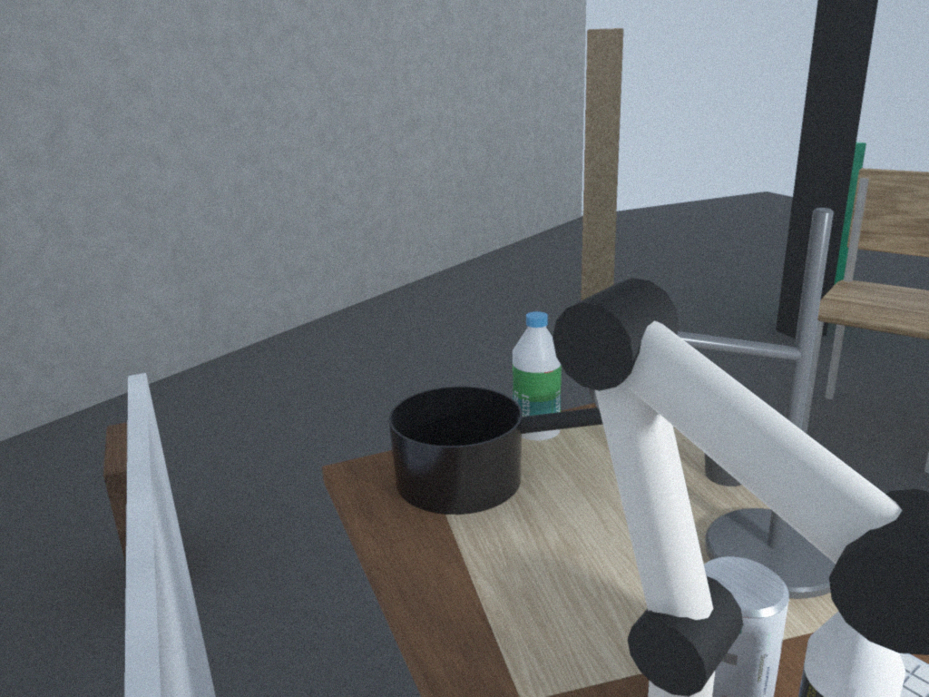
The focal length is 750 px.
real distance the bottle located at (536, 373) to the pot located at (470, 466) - 20.4 cm.
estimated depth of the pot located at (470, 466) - 88.4 cm.
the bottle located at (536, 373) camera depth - 103.3 cm.
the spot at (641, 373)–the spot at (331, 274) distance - 356.2 cm.
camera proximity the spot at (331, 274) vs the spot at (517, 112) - The spot at (331, 274).
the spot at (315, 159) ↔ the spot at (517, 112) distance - 178.9 cm.
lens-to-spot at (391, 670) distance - 166.2 cm.
